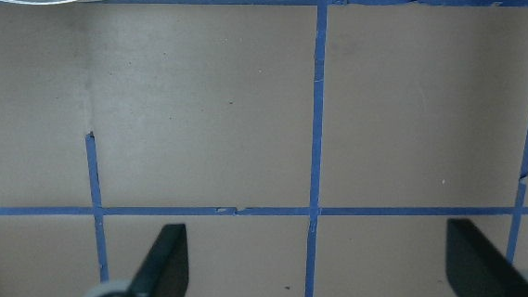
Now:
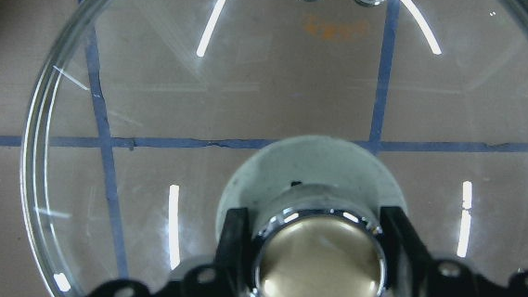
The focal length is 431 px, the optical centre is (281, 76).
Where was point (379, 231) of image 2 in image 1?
out of view
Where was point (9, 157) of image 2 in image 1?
[238, 15]
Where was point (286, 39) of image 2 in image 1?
out of view
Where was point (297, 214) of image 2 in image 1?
out of view
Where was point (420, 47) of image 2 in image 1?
out of view
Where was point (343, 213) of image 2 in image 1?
out of view
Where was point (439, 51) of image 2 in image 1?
out of view
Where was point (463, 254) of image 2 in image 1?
out of view
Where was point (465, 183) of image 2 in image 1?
out of view
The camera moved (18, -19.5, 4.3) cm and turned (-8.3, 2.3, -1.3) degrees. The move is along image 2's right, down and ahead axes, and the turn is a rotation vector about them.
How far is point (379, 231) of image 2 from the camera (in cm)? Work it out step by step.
Same point in image 1: out of view, so can't triangulate
Depth ~ 13.3 cm
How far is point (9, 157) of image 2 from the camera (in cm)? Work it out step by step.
Same point in image 1: (238, 15)
Lens distortion: small
Without the rotation = (238, 15) rotated by (8.3, -2.3, 1.3) degrees = (221, -52)
Disparity in x = 221 - 9 = 212 px
Pixels from centre = 221 - 281 = -60 px
Depth = (focal length * move right - pixels from centre * move ahead) / disparity = (431 * 18 - (-60) * 4.3) / 212 = (7758 - (-258)) / 212 = 8016 / 212 = 37.8 cm
